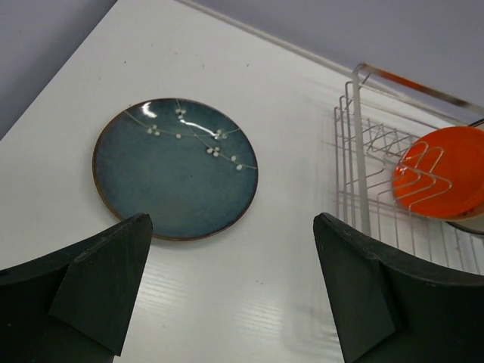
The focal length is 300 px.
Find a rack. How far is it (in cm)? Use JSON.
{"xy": [379, 122], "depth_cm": 56.6}
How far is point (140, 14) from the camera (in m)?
0.511
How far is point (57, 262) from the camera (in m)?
0.085
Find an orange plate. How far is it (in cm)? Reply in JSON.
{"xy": [449, 154], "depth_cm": 44.1}
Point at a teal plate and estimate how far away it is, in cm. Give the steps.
Position in the image: (174, 160)
Edges: (102, 131), (249, 205)
Span in the image = √((249 - 102)² + (205 - 131)²) = 165 px
Actual span ≈ 20.8 cm
Depth = focal length × actual span / span in the image = 300 × 20.8 / 165 = 37.8 cm
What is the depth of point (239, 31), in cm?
56.7
